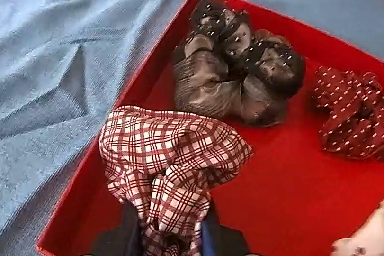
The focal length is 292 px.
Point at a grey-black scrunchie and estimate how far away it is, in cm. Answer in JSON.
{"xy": [235, 69], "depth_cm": 18.1}
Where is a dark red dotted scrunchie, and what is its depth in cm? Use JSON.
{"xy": [357, 116], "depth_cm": 18.3}
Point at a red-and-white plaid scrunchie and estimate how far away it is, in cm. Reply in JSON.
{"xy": [173, 154], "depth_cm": 10.9}
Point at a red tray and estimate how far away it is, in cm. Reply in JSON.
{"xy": [291, 202], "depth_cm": 16.9}
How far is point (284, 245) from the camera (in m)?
0.15
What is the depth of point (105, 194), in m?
0.16
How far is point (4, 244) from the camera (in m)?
0.14
